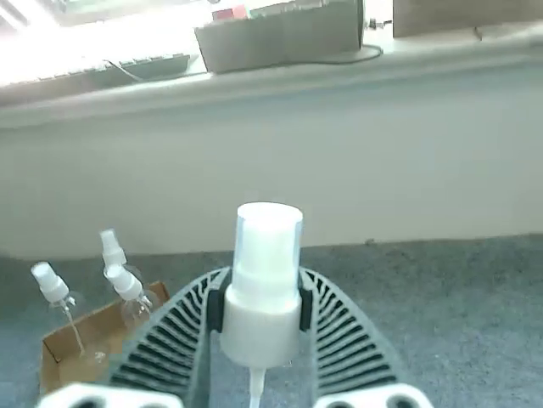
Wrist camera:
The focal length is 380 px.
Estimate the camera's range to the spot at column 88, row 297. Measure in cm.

57.3 cm.

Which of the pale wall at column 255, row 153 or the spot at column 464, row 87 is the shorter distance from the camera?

The spot at column 464, row 87.

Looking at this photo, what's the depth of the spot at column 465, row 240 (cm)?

52.6 cm.

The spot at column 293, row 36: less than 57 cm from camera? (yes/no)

Yes.

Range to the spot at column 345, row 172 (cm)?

50.7 cm.

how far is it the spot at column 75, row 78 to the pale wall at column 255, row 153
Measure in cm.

24.2 cm.

